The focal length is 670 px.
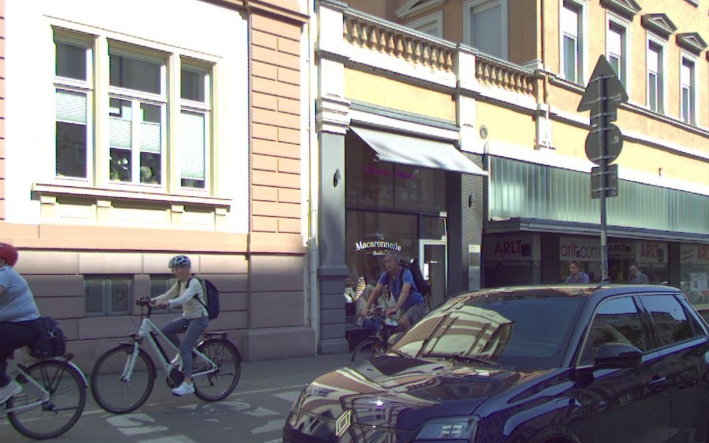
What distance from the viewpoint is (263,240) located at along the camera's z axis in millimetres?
11568

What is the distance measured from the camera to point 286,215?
1193 cm

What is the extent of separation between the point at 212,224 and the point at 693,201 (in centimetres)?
1827

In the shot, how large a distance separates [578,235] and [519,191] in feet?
8.49

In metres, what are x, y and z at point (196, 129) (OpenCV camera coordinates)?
(-2.64, -1.47, 11.21)

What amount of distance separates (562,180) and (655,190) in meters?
5.32

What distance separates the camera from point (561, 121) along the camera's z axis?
1830cm

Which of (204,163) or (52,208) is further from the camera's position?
(204,163)

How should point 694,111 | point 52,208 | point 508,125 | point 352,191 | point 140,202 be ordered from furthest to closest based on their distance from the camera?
point 694,111 > point 352,191 > point 508,125 > point 140,202 > point 52,208

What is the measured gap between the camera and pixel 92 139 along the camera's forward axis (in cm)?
987

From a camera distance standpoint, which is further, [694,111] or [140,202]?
[694,111]

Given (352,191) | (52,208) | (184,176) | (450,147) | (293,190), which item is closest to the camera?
(52,208)

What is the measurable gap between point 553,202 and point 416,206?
3.55 meters

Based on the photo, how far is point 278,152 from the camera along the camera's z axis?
1192cm

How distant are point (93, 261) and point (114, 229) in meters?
0.57

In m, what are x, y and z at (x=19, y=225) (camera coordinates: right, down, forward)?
(-4.56, 0.05, 8.99)

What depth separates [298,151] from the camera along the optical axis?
12173 mm

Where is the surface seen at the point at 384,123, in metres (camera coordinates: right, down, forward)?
(0.59, -1.88, 13.72)

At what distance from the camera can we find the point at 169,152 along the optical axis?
10626 millimetres

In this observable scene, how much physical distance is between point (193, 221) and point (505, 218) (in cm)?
756

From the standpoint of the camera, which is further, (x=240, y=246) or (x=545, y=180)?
(x=545, y=180)

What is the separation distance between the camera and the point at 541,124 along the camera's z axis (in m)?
17.5

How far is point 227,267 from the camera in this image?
1113 cm
